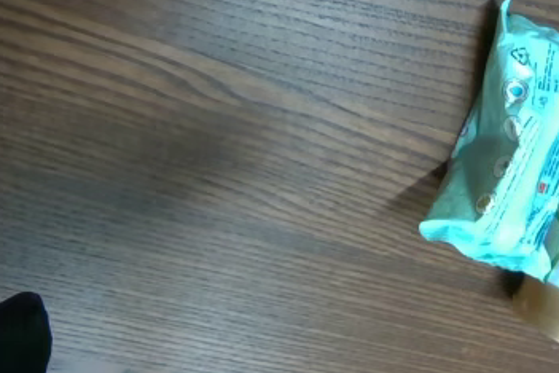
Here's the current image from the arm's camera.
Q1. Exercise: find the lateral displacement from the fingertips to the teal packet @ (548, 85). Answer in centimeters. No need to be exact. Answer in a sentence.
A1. The horizontal offset in the image from the tool tip to the teal packet @ (548, 85) is 11 centimeters to the right.

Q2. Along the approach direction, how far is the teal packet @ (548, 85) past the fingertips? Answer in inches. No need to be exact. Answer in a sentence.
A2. Only counting the approach direction, the teal packet @ (548, 85) is forward of the fingertip plane by 6 inches.

